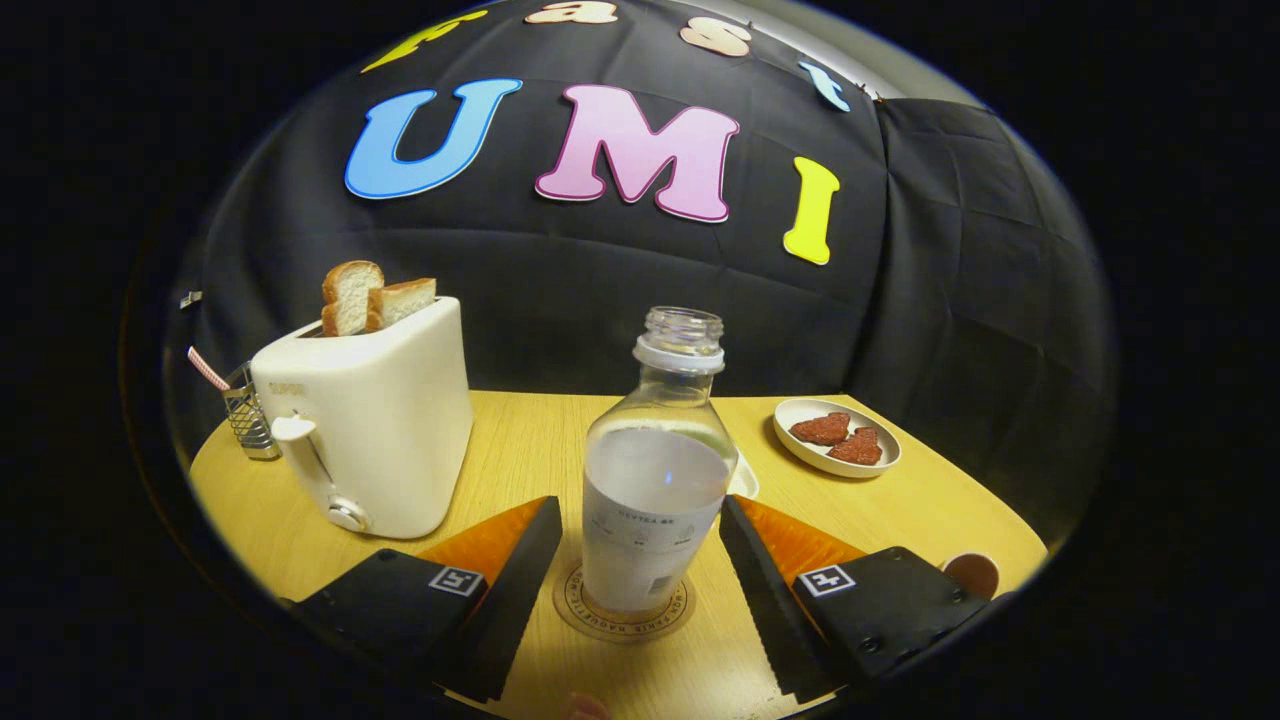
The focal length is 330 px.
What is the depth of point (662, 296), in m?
0.54
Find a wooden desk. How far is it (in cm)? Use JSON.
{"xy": [530, 440], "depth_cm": 32.5}
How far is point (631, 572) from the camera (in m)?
0.11
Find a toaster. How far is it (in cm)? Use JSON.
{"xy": [375, 430], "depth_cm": 12.5}
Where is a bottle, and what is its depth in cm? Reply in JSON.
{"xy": [655, 480], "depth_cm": 10.0}
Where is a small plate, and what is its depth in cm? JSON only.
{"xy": [830, 463], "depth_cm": 32.0}
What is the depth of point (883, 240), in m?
0.72
